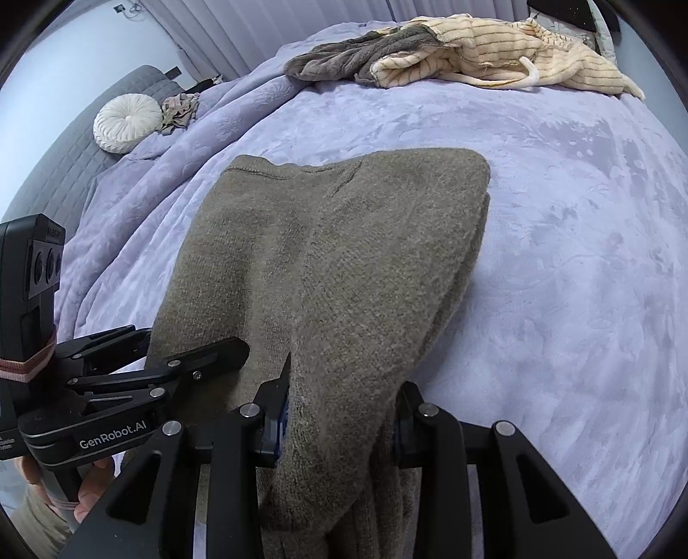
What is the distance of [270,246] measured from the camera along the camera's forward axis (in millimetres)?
172

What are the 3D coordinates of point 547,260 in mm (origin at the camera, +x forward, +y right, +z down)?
(157, 163, -26)

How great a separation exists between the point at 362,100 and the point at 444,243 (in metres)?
0.39

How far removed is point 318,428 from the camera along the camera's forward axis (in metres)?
0.08

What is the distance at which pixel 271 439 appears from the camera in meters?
0.07

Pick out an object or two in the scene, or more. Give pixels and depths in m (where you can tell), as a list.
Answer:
- round white cushion (127, 122)
- small beige crumpled garment (178, 109): 0.785 m

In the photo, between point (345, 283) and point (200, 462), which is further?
point (345, 283)

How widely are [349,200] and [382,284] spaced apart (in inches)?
2.50

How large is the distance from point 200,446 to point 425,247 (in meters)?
0.10

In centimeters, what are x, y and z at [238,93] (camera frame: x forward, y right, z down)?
(48.0, -24.4, -49.5)

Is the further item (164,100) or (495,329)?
(164,100)

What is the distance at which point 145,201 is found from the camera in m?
0.42

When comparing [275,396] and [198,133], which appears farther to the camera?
[198,133]

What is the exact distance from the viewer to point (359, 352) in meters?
0.09

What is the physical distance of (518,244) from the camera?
0.561 ft

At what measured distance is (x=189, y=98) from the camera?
869 mm

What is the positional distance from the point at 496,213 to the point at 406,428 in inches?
7.58

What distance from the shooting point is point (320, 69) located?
1.265 ft
